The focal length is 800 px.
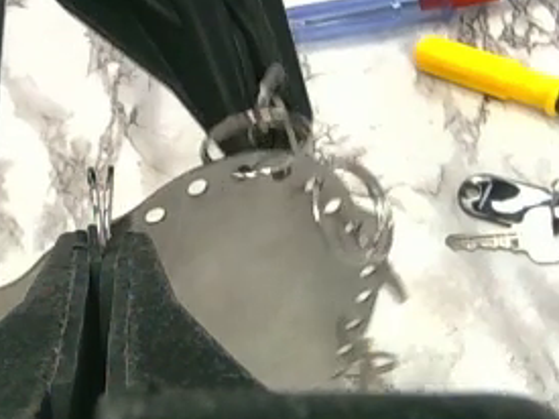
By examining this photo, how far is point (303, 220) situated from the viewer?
175mm

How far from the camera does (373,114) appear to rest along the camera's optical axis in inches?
17.15

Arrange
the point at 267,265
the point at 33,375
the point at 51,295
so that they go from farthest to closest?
the point at 267,265
the point at 51,295
the point at 33,375

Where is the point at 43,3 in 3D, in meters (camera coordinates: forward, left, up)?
(0.592, 0.182, 0.160)

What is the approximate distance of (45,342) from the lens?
8.8 centimetres

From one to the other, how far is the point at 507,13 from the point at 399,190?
0.414ft

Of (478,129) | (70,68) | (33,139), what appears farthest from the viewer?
(70,68)

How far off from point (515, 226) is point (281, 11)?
22.3 centimetres

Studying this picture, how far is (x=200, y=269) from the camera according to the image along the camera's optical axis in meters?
0.164

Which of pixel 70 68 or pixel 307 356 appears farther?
pixel 70 68

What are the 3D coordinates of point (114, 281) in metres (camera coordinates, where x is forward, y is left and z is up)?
(0.111, 0.023, -0.010)

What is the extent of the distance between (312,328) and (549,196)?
238 mm

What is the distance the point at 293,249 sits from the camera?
0.172 m

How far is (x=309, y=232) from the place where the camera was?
0.173m

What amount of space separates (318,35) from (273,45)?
0.300m

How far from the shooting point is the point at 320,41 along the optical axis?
47.7cm

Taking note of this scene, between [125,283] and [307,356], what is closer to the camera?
[125,283]

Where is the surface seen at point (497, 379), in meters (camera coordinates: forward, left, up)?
(0.340, -0.085, -0.067)

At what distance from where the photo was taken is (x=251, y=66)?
0.182 m

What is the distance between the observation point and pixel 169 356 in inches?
3.38

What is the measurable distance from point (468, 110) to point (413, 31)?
69 mm

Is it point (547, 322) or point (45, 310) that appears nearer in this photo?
point (45, 310)

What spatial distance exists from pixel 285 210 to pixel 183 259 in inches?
1.01
